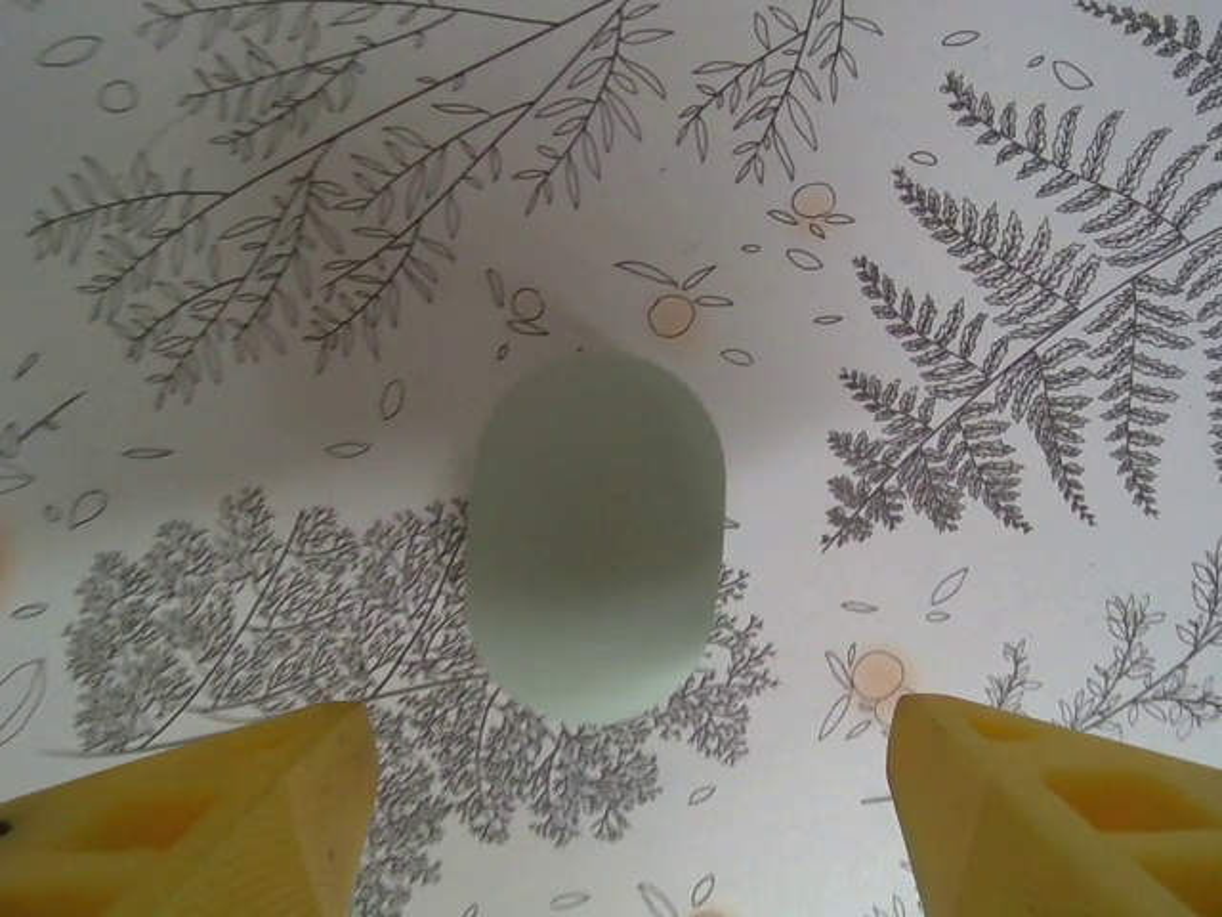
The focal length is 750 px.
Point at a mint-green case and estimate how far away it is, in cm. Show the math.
Position in the image: (596, 537)
Edge pixels: (586, 725), (603, 351)
Size in the image = √((603 − 586)² + (725 − 351)²) = 374 px
Physical size ≈ 6.0 cm
Distance = focal length × physical size / size in the image = 750 × 6.0 / 374 = 12.0 cm
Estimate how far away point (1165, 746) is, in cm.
14.7
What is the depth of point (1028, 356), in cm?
14.2
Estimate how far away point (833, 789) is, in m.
0.145
